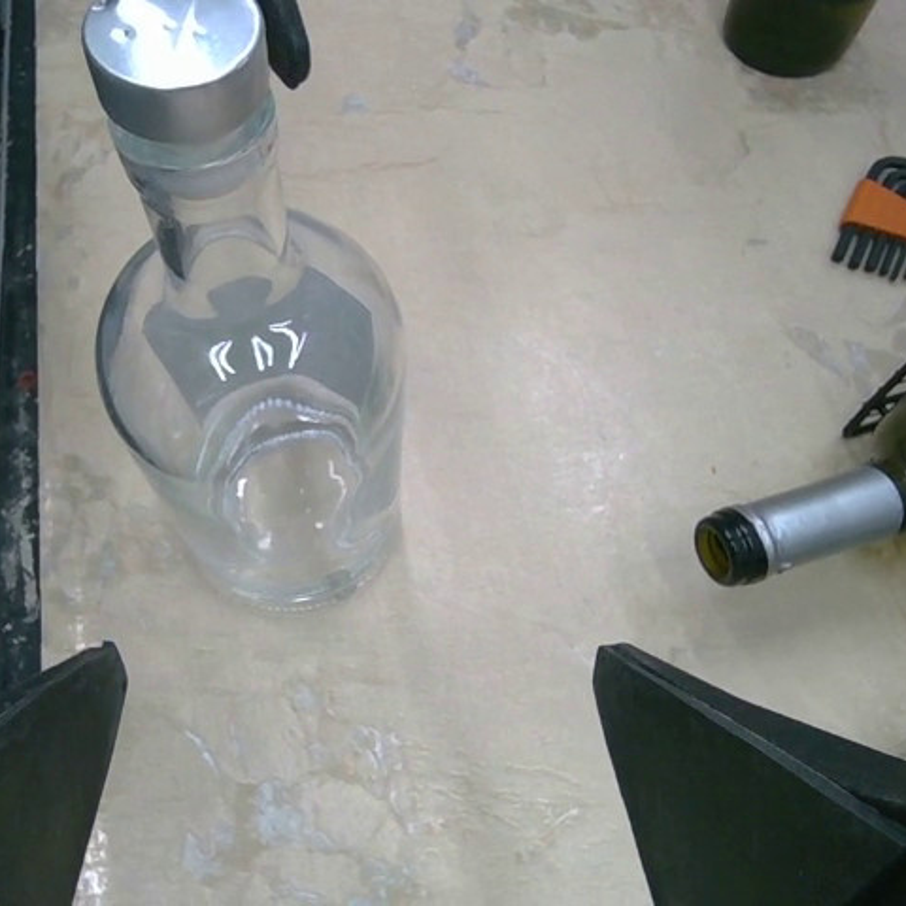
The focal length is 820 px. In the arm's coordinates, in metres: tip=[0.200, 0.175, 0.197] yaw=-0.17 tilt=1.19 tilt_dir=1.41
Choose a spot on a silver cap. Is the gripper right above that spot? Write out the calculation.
Silver cap: at (176, 51)
Spot straight below the gripper: (365, 772)
Gap right in the image ≈ -0.032 m
Gap up in the image ≈ 0.096 m
Image right, in the arm's axes = (cos(yaw), sin(yaw)) = (cos(-0.17), sin(-0.17)) = (0.986, -0.169)
Image up, in the arm's axes = (-sin(yaw), cos(yaw)) = (0.169, 0.986)
Move = gap right × image right + gap up × image up = -0.032 × (0.986, -0.169) + 0.096 × (0.169, 0.986) = (-0.015, 0.100) m
Target = tip + move = (0.200, 0.175) + (-0.015, 0.100) = (0.185, 0.275) m
Length of the move = √((-0.015)² + 0.100²) = 0.101 m
Lined up (within 0.02 m)? 0.101 ≥ 0.02, so no
